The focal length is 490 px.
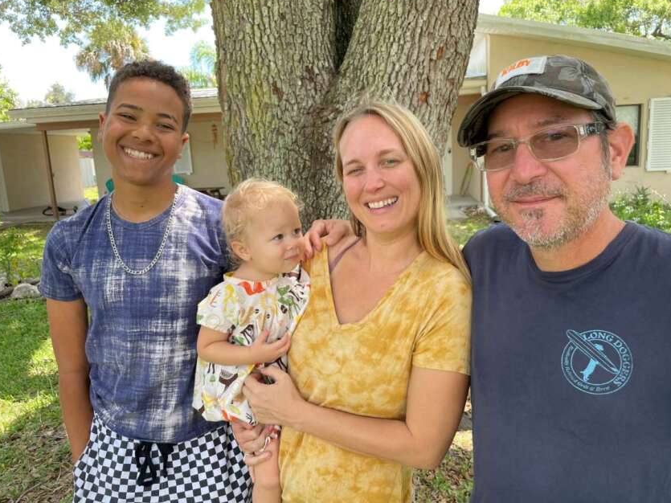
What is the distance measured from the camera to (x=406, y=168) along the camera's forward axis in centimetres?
176

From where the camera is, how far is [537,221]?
5.08 ft

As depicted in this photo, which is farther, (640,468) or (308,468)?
(308,468)

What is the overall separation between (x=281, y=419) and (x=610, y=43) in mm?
13126

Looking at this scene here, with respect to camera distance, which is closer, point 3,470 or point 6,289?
point 3,470

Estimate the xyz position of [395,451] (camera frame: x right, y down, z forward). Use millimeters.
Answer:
(201, 668, 1642)

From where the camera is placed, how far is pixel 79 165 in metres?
24.8

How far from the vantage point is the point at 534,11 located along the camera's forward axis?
3193 cm

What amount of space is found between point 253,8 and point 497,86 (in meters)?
1.73

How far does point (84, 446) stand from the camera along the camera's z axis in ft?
7.05

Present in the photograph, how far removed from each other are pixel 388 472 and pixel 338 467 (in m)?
0.19

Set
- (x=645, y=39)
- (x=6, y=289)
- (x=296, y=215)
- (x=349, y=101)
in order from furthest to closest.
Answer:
(x=645, y=39) > (x=6, y=289) > (x=349, y=101) > (x=296, y=215)

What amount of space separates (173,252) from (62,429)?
3.19m

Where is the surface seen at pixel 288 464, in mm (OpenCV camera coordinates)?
(-180, 809, 1868)

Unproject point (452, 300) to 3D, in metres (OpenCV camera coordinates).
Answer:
(0.40, 0.17, 1.69)

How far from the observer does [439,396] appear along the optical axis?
163 cm

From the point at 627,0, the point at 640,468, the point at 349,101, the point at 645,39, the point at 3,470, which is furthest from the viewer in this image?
the point at 627,0

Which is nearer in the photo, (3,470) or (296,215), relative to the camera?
(296,215)

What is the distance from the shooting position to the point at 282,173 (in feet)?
9.41

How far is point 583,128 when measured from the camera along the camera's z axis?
1519 mm

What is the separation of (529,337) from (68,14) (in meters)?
13.3

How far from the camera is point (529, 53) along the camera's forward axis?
1256 centimetres

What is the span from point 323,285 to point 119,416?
0.98 meters
